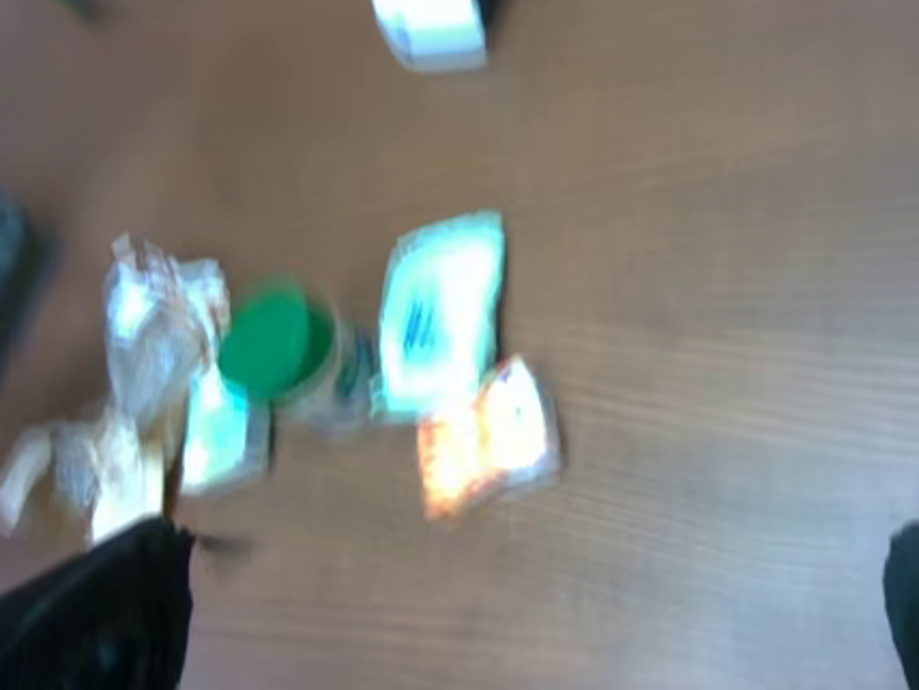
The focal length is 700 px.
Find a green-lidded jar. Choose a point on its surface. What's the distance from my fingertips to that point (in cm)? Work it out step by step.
Where the fingertips would meet: at (552, 556), depth: about 9.5 cm
Green-lidded jar: at (295, 357), depth: about 37.0 cm
Forward = object depth - fingertip depth = 37.0 - 9.5 = 27.5 cm
Right of the fingertips: about -13.8 cm
Down from the fingertips: about -0.4 cm
Straight-line distance = sqrt(forward^2 + right^2 + down^2) = sqrt(27.5^2 + (-13.8)^2 + (-0.4)^2) = 30.8 cm
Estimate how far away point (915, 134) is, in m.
0.372
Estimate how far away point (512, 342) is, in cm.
42.0
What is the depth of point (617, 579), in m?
0.341
